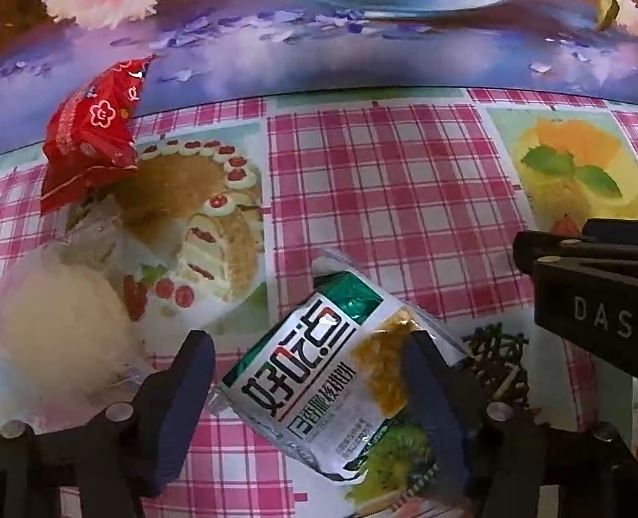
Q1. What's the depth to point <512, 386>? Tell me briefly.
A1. Roughly 14 cm.

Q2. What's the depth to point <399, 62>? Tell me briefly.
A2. Roughly 19 cm.

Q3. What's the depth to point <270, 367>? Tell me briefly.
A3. Roughly 12 cm.

